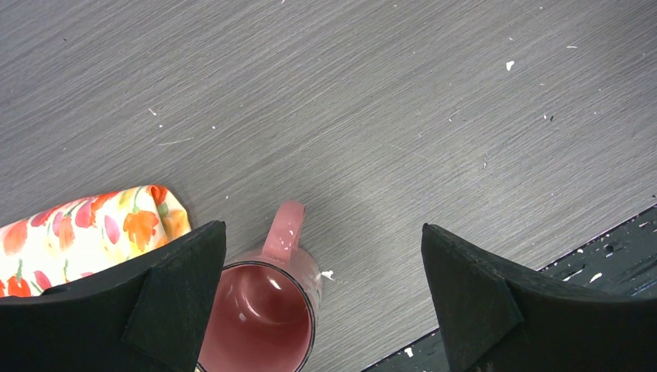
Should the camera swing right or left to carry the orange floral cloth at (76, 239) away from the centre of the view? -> right
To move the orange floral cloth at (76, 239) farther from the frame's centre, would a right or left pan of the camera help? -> right
